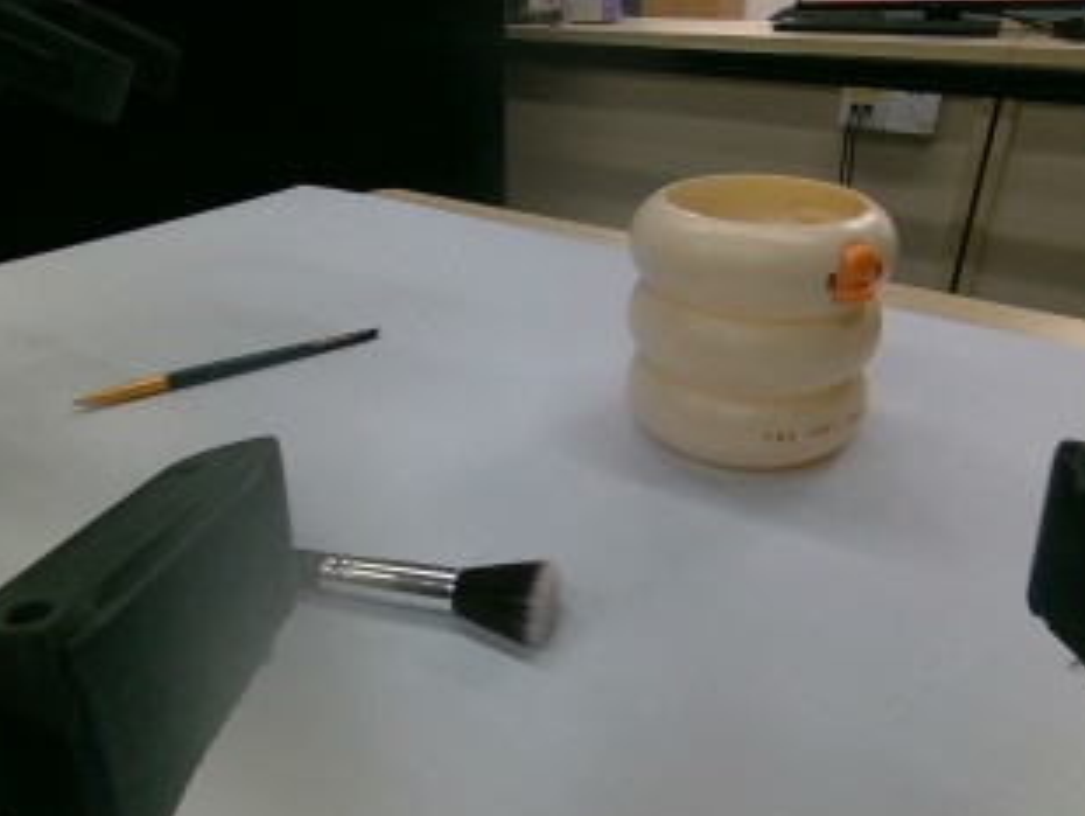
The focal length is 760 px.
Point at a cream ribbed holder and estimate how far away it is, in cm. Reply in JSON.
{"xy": [764, 250], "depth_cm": 25.9}
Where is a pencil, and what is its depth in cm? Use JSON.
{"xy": [162, 383], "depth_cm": 36.3}
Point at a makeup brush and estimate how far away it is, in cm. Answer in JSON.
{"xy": [502, 597], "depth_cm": 22.5}
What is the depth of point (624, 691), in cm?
21.3
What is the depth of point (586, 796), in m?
0.185
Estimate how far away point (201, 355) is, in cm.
40.1
